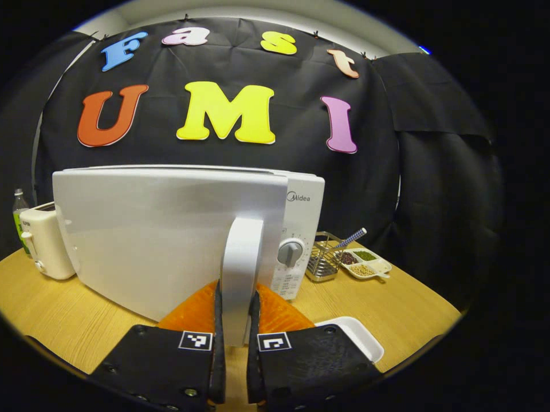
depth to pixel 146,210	4.3 inches
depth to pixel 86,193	3.9 inches
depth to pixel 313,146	24.6 inches
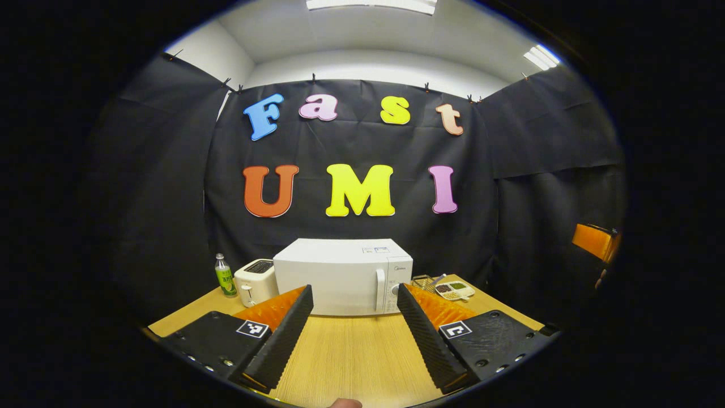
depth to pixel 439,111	36.9 inches
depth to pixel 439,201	34.1 inches
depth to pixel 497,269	32.5 inches
